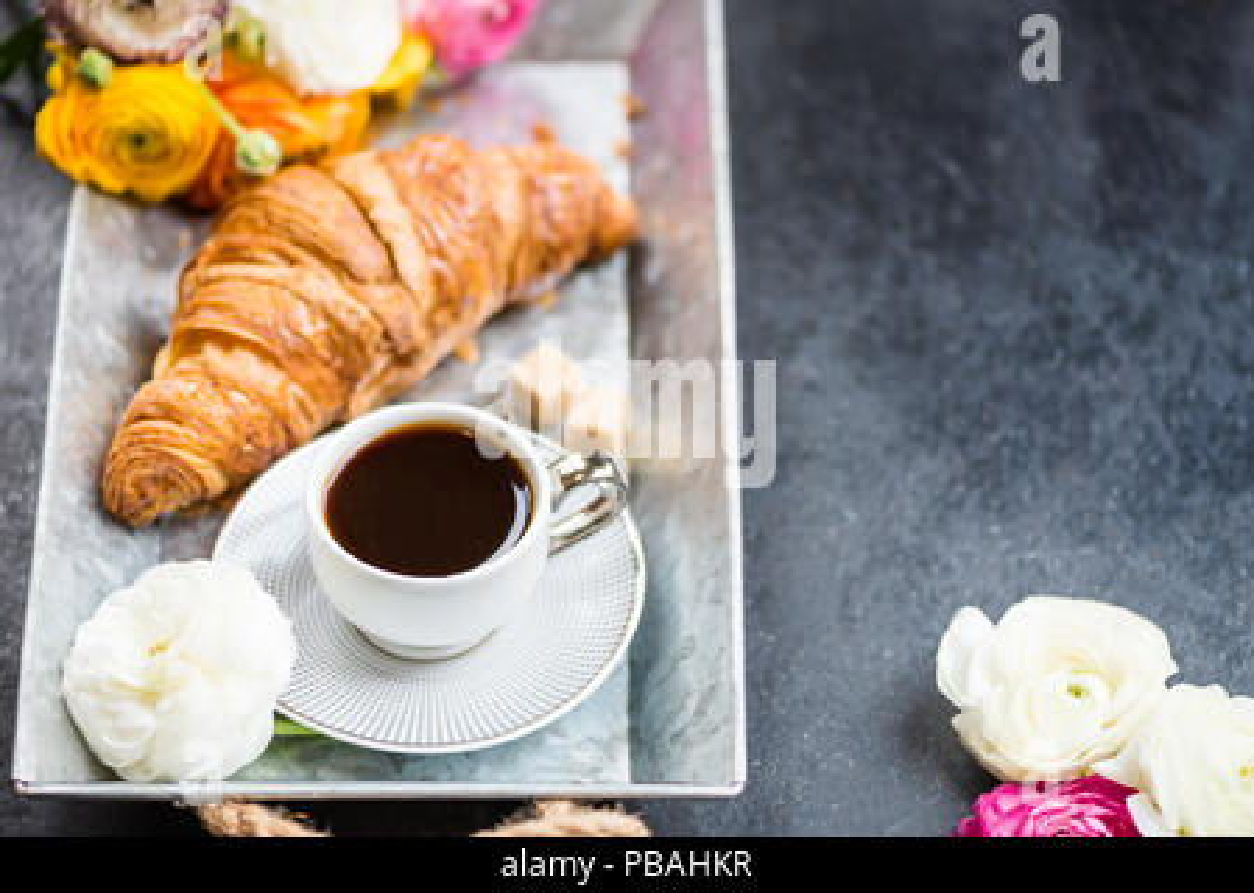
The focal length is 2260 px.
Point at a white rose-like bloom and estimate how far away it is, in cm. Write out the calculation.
Position in the image: (1051, 685)
Endpoints: (945, 696), (1174, 662)
Span in pixels = √((1174 − 945)² + (696 − 662)²) = 232 px
True span ≈ 6.2 cm
Distance from the camera = focal length × true span / span in pixels = 2260 × 6.2 / 232 = 60.4 cm
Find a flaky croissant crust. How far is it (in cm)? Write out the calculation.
Position in the image: (344, 299)
Endpoints: (104, 473), (573, 154)
Span in pixels = √((573 − 104)² + (473 − 154)²) = 567 px
True span ≈ 16.6 cm
Distance from the camera = focal length × true span / span in pixels = 2260 × 16.6 / 567 = 66.2 cm
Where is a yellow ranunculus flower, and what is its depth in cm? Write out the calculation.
Position in the image: (129, 129)
Endpoints: (37, 118), (216, 140)
Span in pixels = √((216 − 37)² + (140 − 118)²) = 180 px
True span ≈ 5.4 cm
Distance from the camera = focal length × true span / span in pixels = 2260 × 5.4 / 180 = 67.8 cm
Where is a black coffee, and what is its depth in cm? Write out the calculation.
Position in the image: (428, 503)
Endpoints: (325, 503), (532, 500)
Span in pixels = √((532 − 325)² + (503 − 500)²) = 207 px
True span ≈ 5.5 cm
Distance from the camera = focal length × true span / span in pixels = 2260 × 5.5 / 207 = 60.0 cm
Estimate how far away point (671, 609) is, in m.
0.636
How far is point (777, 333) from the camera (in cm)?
73.3
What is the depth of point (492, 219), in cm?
68.6
